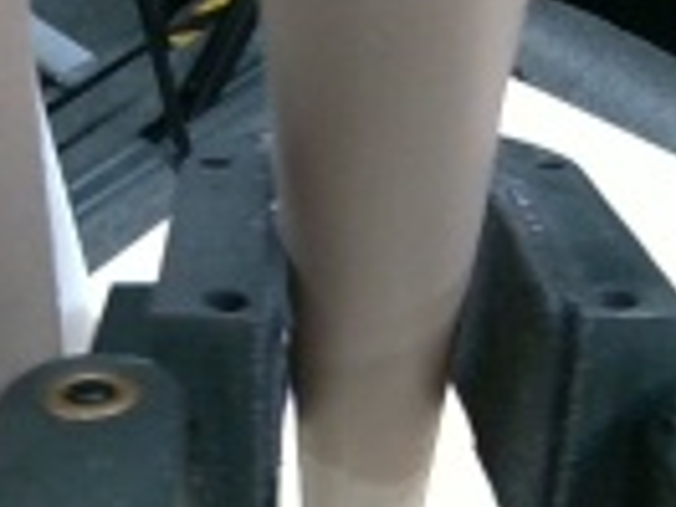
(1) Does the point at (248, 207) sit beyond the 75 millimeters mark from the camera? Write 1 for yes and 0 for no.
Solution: 1
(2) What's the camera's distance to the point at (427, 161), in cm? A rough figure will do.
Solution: 8 centimeters
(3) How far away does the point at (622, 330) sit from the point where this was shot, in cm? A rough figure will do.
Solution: 8 centimeters
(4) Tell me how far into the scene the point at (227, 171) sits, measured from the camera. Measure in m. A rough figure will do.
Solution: 0.11 meters
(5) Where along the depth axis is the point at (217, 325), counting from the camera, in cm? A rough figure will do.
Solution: 8 centimeters
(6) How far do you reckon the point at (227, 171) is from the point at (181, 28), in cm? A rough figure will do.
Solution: 149 centimeters
